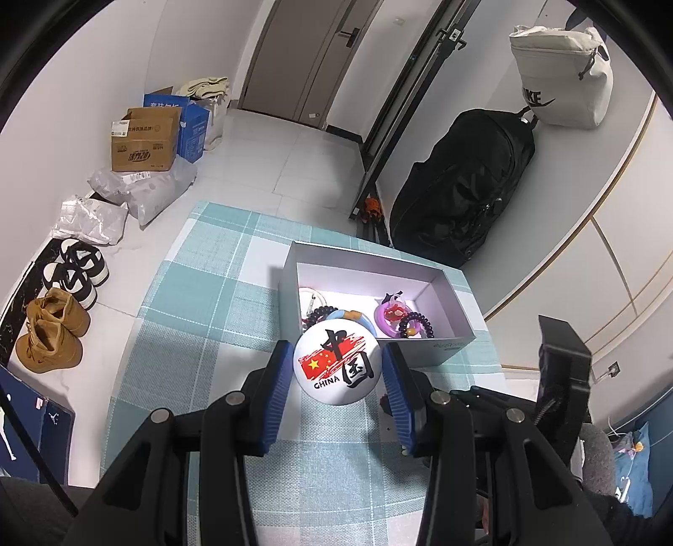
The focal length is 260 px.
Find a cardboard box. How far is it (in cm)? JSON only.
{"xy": [353, 279], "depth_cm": 27.5}
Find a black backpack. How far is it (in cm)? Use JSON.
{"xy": [452, 198], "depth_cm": 48.0}
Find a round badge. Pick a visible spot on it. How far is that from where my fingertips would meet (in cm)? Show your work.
Where the fingertips would meet: pixel (335, 354), depth ≈ 13.1 cm
Round badge: pixel (337, 355), depth ≈ 11.7 cm
Ahead = object depth - fingertip depth = 11.7 - 13.1 = -1.4 cm
Right of the fingertips ≈ 0.1 cm
Down from the fingertips ≈ -0.3 cm
Straight-line distance = sqrt(ahead^2 + right^2 + down^2) = sqrt((-1.4)^2 + 0.1^2 + (-0.3)^2) = 1.4 cm
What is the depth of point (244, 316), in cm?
22.6
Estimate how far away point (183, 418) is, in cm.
6.9
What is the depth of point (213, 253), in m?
0.257
